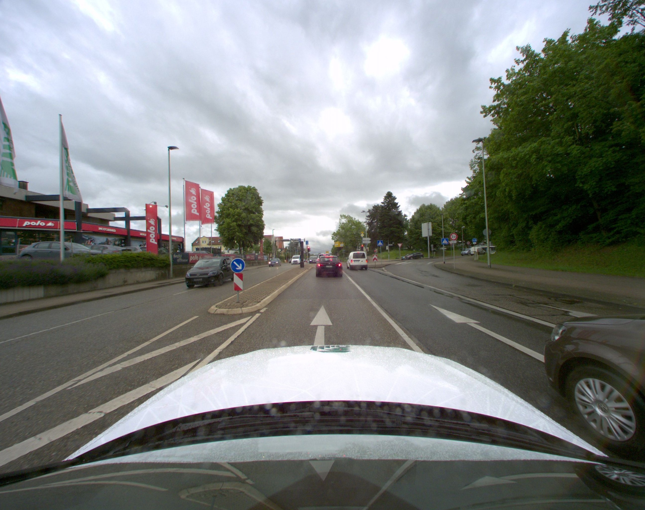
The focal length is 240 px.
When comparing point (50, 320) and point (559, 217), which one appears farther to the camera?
point (559, 217)

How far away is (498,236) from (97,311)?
127ft

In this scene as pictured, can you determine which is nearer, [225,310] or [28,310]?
[225,310]

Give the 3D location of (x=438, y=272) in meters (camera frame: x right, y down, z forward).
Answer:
(8.66, 1.44, 18.71)

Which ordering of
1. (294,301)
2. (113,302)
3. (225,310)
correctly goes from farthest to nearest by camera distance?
(113,302) > (294,301) > (225,310)

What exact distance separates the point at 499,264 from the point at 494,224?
12962 mm

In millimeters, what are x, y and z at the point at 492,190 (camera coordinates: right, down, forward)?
(15265, -5706, 22225)

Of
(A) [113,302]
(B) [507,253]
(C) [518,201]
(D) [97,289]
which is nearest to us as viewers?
(A) [113,302]

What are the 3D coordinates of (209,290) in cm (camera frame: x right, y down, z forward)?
(-543, 168, 1112)

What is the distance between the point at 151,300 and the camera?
9367mm

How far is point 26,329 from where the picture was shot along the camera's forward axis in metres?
5.75

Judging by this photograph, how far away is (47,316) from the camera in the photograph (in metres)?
7.32

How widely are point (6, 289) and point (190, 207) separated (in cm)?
1549

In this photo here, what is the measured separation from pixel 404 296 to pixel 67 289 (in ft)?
49.9

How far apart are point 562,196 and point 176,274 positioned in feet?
97.9

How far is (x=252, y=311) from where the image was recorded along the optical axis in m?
6.44

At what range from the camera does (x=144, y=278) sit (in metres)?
16.3

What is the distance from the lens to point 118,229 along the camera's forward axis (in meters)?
33.9

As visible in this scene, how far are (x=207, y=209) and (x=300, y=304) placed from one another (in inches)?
936

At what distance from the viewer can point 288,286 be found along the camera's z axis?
37.2ft

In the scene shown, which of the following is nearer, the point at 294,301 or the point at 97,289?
the point at 294,301

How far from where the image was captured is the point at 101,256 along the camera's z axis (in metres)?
13.4

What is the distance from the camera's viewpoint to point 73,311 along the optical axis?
303 inches
